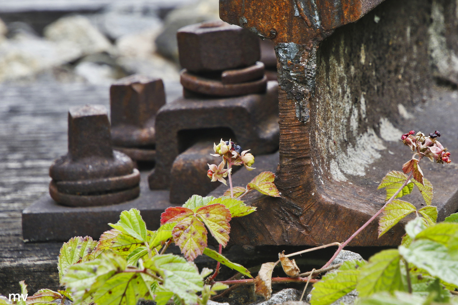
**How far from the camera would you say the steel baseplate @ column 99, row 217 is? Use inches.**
Maybe 19.9 inches.

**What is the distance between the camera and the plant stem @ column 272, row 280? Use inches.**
I'd estimate 16.3 inches.

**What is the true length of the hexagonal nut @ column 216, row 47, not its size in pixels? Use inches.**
close to 1.8 inches

